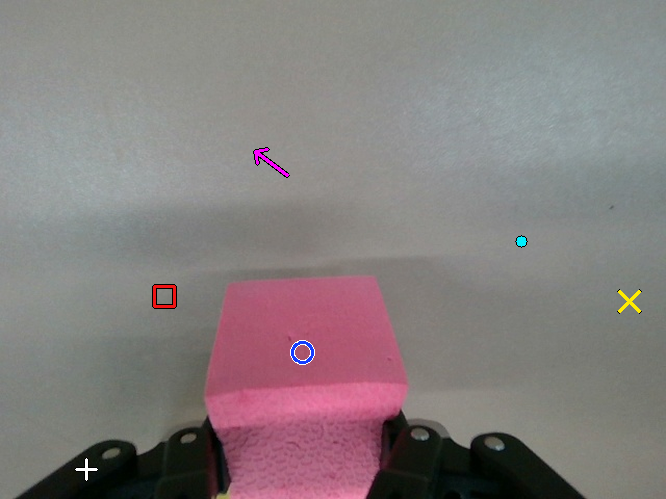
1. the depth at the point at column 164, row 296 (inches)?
9.0 in.
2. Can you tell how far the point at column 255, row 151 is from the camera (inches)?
8.4 in.
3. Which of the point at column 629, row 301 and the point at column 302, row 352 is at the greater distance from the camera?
The point at column 629, row 301.
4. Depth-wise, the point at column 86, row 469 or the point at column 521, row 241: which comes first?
The point at column 86, row 469.
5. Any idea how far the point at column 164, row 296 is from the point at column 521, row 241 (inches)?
7.9 in.
